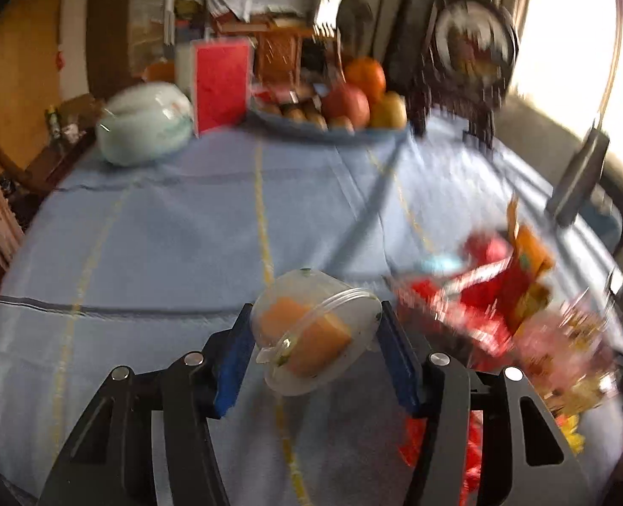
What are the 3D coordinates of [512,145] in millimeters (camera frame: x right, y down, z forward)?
(1123, -588, 1053)

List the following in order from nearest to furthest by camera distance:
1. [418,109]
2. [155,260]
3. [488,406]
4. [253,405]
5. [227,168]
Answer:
[488,406], [253,405], [155,260], [227,168], [418,109]

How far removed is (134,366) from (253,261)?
116mm

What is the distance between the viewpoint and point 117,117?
0.708ft

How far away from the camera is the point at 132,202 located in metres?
0.222

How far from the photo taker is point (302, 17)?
3.292 meters

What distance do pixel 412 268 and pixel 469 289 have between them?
7.9 cm

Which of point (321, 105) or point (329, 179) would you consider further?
point (321, 105)

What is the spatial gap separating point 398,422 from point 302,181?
0.242m

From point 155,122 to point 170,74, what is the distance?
4.407ft

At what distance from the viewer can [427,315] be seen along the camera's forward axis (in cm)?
11.5

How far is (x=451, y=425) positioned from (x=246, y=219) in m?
0.213

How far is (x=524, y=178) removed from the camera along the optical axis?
0.421 m

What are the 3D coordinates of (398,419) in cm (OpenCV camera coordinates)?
(4.9, 9.7, 12.3)

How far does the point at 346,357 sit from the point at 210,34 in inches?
206.73

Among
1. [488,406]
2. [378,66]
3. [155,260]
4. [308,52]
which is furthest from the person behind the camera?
[308,52]

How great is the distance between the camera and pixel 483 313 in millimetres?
112

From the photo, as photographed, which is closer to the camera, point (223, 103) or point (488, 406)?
point (488, 406)

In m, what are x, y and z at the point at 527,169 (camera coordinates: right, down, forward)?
(0.545, -0.205, 0.467)

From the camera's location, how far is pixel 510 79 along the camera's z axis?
1.172ft

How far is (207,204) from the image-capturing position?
0.233 m

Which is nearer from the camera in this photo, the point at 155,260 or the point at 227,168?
the point at 155,260

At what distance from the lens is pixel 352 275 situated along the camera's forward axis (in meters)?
0.194
